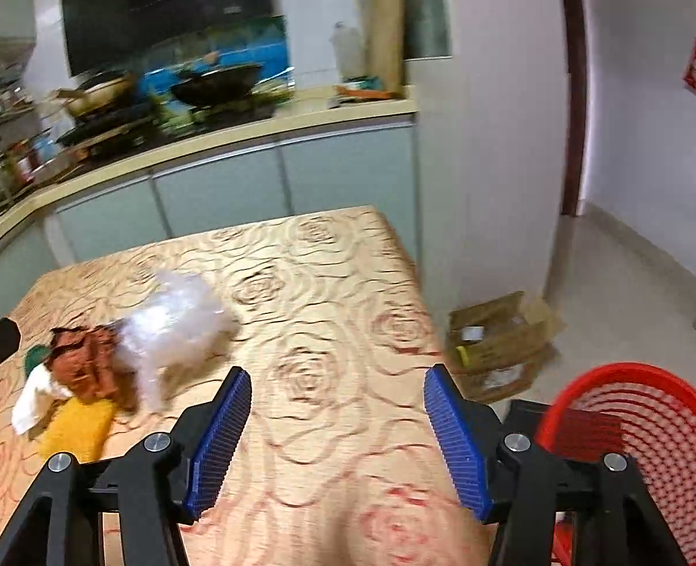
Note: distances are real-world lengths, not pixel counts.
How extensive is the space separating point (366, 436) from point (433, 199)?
0.828 m

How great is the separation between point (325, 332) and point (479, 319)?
764mm

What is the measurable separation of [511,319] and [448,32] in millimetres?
765

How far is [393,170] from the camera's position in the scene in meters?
0.984

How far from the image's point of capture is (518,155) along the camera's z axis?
73.1 centimetres

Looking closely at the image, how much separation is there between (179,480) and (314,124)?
0.934 metres

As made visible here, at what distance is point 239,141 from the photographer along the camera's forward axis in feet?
2.817

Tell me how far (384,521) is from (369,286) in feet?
0.771

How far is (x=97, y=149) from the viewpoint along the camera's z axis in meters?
0.921

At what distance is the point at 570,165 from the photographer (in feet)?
5.765

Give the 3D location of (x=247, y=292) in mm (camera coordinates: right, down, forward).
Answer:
(-110, 10, 380)

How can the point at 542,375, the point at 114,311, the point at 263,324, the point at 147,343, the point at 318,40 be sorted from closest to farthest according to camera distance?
the point at 147,343 < the point at 263,324 < the point at 114,311 < the point at 542,375 < the point at 318,40

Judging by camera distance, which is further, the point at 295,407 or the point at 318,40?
the point at 318,40

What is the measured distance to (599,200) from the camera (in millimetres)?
1763

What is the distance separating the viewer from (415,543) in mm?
156

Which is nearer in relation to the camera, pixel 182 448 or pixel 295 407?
pixel 182 448

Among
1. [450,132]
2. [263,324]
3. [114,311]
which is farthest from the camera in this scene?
[450,132]

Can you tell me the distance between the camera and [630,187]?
58.04 inches

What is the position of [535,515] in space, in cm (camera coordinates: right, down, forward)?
(3.6, 4.4, 5.0)

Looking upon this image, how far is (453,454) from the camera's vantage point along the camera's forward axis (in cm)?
8.4

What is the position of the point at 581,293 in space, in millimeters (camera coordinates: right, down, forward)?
(1019, 45, 1309)

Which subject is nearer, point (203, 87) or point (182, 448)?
point (182, 448)

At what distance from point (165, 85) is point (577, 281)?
1972mm
